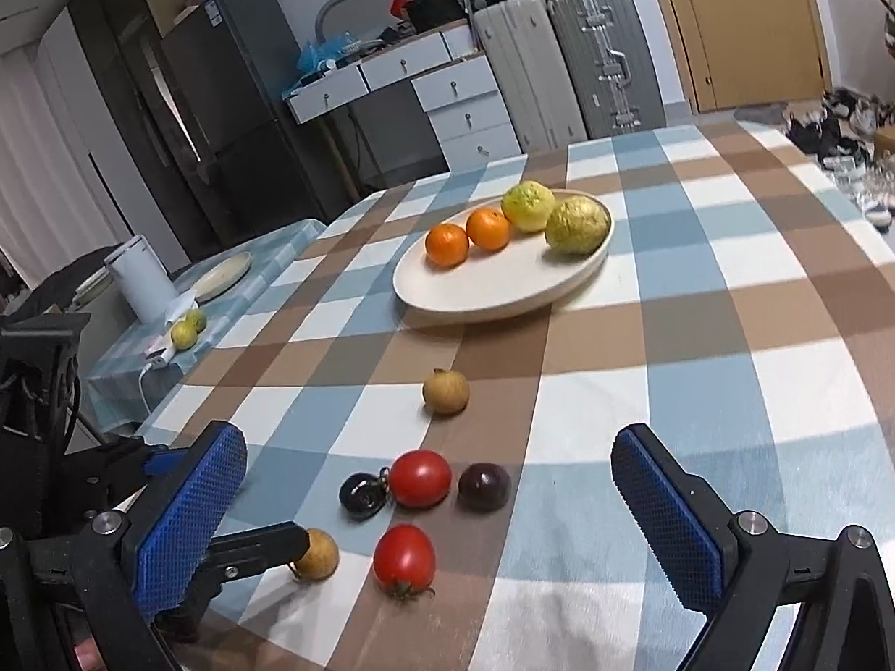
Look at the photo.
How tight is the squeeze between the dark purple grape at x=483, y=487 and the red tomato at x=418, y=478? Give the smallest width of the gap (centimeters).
1.0
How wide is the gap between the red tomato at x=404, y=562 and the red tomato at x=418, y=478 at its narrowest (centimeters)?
2.1
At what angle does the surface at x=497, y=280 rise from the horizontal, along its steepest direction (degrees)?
0
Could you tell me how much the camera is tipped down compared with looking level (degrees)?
34
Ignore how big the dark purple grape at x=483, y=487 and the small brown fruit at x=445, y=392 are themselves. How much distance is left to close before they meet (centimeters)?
6.0
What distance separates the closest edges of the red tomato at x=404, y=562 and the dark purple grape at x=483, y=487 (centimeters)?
2.6
